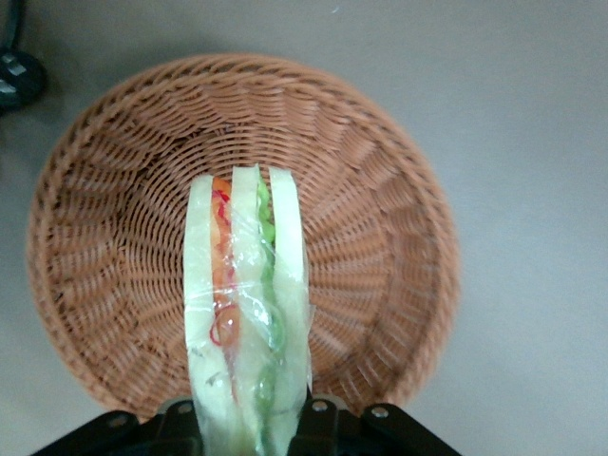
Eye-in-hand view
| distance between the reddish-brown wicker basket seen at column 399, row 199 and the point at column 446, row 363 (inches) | 6.4 |
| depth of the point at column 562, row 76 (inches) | 10.3 |
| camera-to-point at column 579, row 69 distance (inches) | 10.2 |
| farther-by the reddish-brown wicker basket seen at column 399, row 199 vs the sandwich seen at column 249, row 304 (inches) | 4.9 |
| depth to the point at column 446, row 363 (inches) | 12.6 |
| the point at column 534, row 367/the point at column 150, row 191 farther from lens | point at column 534, row 367 |
